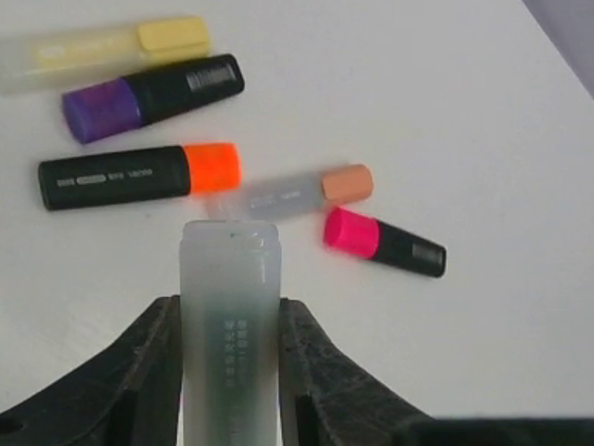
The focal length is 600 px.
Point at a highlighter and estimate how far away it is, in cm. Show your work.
Location: (94, 54)
Opposite edges: (93, 29), (100, 80)
Size in the image = √((100 - 93)² + (80 - 29)²) = 51 px
Physical size ≈ 2.4 cm
Distance = focal length · physical size / size in the image = 600 · 2.4 / 51 = 28.2 cm
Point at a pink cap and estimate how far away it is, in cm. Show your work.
Location: (354, 234)
Opposite edges: (324, 224), (377, 241)
Size in the image = √((377 - 324)² + (241 - 224)²) = 56 px
Physical size ≈ 3.5 cm
Distance = focal length · physical size / size in the image = 600 · 3.5 / 56 = 37.5 cm
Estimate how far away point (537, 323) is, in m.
0.490
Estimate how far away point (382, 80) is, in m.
0.417
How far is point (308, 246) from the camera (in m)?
0.368
